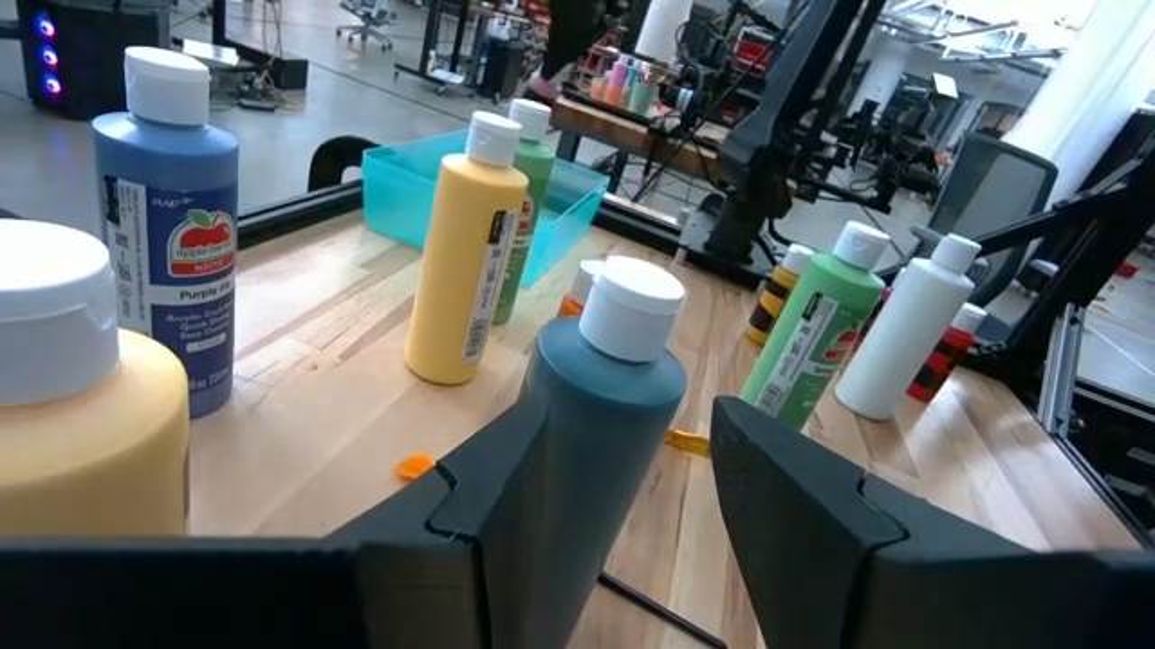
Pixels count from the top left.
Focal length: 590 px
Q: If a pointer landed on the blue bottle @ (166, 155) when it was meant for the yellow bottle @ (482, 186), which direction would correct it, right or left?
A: right
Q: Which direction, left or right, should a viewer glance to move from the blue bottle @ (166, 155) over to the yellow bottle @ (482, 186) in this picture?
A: right
